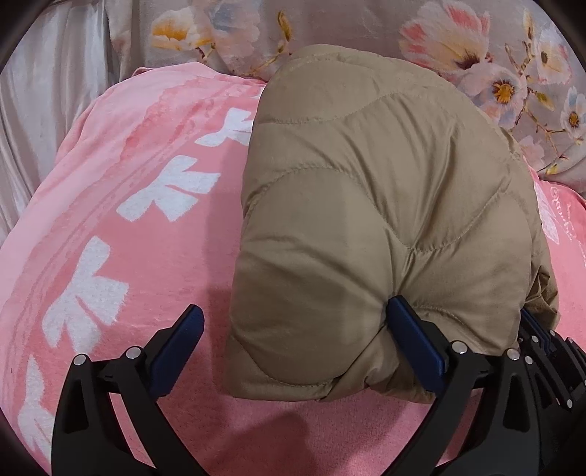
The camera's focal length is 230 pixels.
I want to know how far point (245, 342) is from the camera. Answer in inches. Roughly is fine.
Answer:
Somewhere near 4 in.
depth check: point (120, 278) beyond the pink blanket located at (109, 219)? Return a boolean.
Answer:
False
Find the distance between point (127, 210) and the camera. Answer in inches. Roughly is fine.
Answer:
Point (127, 210) sits about 8 in away.
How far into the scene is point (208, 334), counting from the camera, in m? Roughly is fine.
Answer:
The depth is 0.13 m.
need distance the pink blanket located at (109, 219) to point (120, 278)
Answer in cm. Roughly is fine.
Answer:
It comes to 9 cm.
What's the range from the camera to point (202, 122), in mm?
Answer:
That's 311 mm.
